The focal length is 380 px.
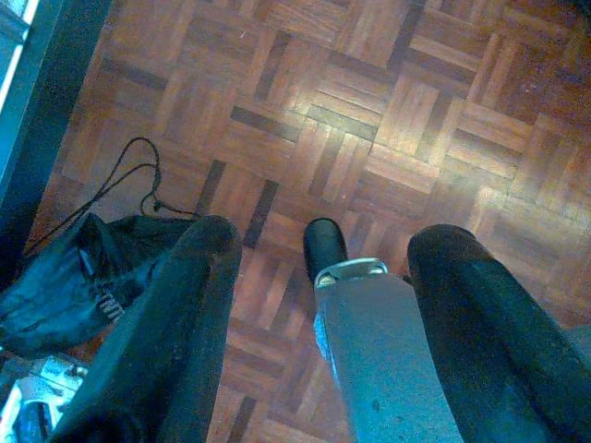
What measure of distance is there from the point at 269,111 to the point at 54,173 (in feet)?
1.31

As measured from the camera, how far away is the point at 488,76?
624 millimetres

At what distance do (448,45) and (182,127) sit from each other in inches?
18.76

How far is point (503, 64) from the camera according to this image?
0.62 m

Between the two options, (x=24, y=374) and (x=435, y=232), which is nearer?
(x=435, y=232)

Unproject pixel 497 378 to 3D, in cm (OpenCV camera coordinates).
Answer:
(3.4, 2.7, 6.2)

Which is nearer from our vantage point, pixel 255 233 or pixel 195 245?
pixel 195 245

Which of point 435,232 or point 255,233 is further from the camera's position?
point 255,233

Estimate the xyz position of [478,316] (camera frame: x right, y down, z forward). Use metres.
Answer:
(0.033, 0.017, 0.067)

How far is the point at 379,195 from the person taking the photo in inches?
25.27

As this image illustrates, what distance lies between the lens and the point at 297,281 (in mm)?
658

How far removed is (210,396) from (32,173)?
731mm

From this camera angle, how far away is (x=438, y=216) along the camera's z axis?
2.120 ft

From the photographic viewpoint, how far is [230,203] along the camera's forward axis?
65.1cm

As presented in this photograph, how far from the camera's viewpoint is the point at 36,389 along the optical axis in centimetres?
56.1

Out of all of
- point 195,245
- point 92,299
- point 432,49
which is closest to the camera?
point 195,245

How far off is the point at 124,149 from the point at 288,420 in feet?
1.89

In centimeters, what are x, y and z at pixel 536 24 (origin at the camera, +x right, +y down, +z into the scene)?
(40.1, -33.0, 61.4)

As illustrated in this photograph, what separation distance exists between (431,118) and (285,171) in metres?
0.27

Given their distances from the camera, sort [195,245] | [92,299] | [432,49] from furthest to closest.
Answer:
[432,49], [92,299], [195,245]

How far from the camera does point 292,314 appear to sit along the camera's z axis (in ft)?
2.18

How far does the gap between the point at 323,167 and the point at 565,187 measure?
421 millimetres

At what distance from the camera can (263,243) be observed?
650 millimetres
